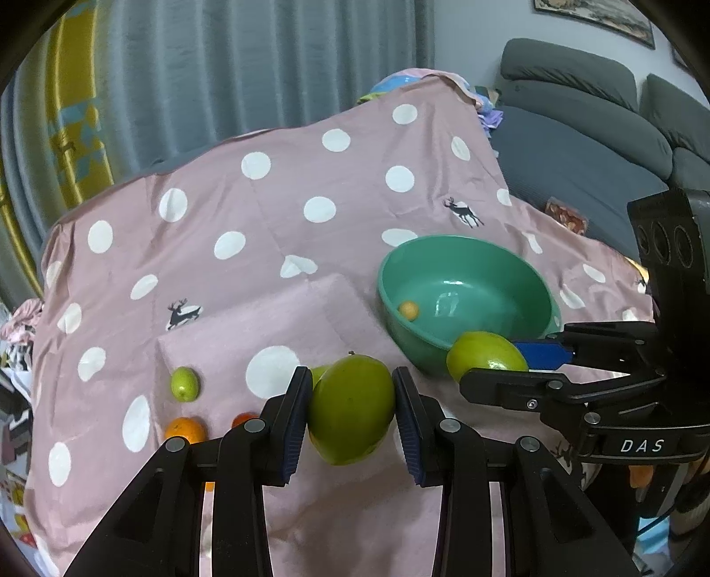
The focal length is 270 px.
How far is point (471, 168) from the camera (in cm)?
57.7
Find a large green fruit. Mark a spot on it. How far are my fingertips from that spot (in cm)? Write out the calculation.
Where the fingertips would meet: pixel (352, 374), depth ~ 13.1 cm
Large green fruit: pixel (352, 411), depth ~ 9.1 cm
Ahead = object depth - fingertip depth = 9.1 - 13.1 = -4.0 cm
Right of the fingertips ~ 0.0 cm
Down from the fingertips ~ 0.3 cm
Straight-line distance = sqrt(ahead**2 + right**2 + down**2) = sqrt((-4.0)**2 + 0.0**2 + 0.3**2) = 4.0 cm
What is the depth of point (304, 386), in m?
0.103
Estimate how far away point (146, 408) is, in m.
0.223
